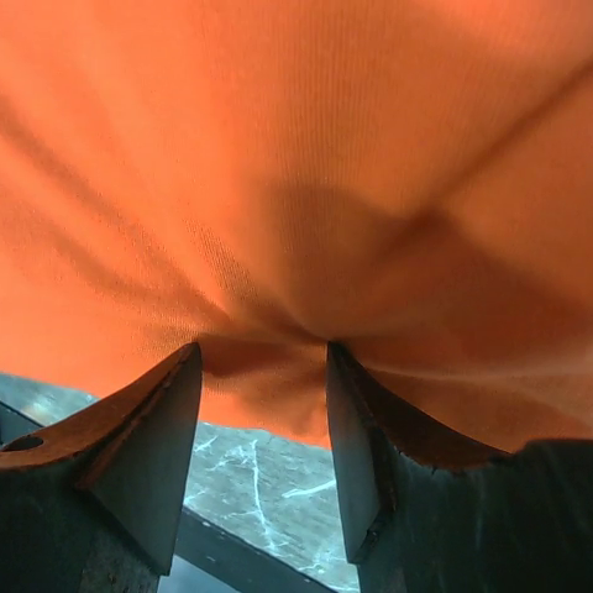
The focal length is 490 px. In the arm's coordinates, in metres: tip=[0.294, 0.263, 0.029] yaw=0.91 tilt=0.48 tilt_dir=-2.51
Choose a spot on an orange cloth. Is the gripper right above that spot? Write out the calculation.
Orange cloth: at (419, 182)
Spot straight below the gripper: (262, 352)
Offset right in the picture ≈ 0.035 m
Offset up in the picture ≈ 0.065 m
Picture right, in the arm's axes = (cos(yaw), sin(yaw)) = (cos(0.91), sin(0.91)) = (0.614, 0.790)
Picture up, in the arm's axes = (-sin(yaw), cos(yaw)) = (-0.790, 0.614)
Move = offset right × picture right + offset up × picture up = 0.035 × (0.614, 0.790) + 0.065 × (-0.790, 0.614) = (-0.030, 0.068) m
New position = tip + move = (0.294, 0.263) + (-0.030, 0.068) = (0.264, 0.331) m
Distance to move = √((-0.030)² + 0.068²) = 0.074 m
Lined up (within 0.02 m)? 0.074 ≥ 0.02, so no
